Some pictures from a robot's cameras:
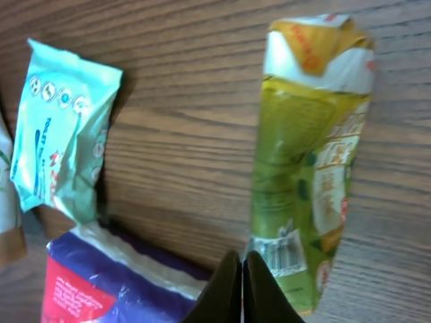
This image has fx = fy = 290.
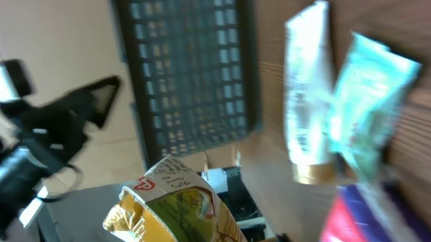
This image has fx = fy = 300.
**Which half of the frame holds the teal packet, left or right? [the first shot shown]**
left

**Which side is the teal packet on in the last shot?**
right

